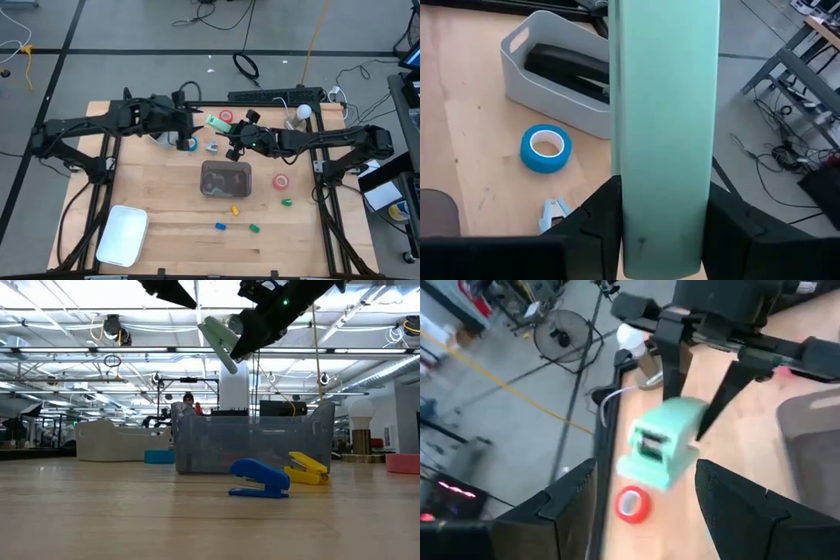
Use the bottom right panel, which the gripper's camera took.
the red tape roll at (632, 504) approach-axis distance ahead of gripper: 27.0 centimetres
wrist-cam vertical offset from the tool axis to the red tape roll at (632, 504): down 23.0 centimetres
